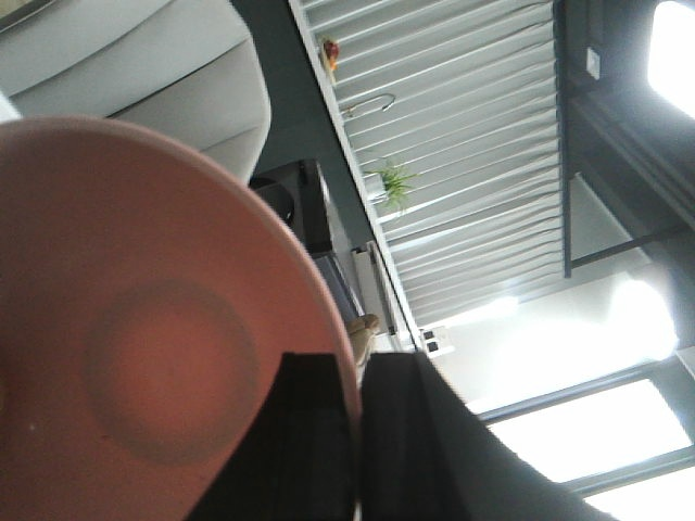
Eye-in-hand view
The range from the camera to the point at (437, 102) is 2.452 m.
The nearer to the camera, of the point at (350, 372) and the point at (332, 29), is the point at (350, 372).
From the lens, the point at (212, 92) is about 1.043 m away.
The distance from the camera to the point at (383, 367) comes out to 0.106 m.
The point at (466, 432) appears at a camera distance of 0.081 m.
The point at (241, 21) lies at roughly 1.020 m from the camera.
